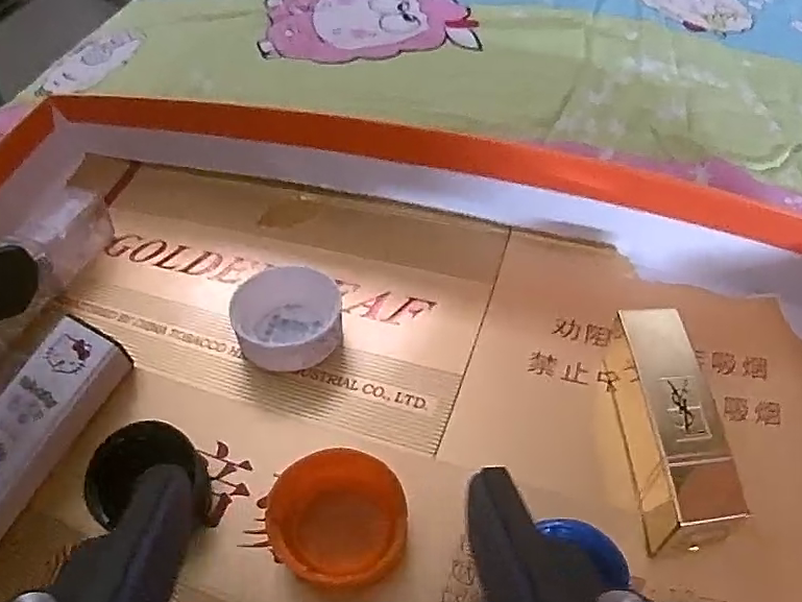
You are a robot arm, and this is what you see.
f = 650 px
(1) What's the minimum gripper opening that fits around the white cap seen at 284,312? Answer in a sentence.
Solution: My estimate is 1.2 inches.
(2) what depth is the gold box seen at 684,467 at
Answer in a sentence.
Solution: I'd estimate 4.7 inches.
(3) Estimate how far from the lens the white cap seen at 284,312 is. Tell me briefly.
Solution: Looks like 6.8 inches.
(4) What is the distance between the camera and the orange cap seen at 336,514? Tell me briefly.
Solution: Around 5.6 inches.
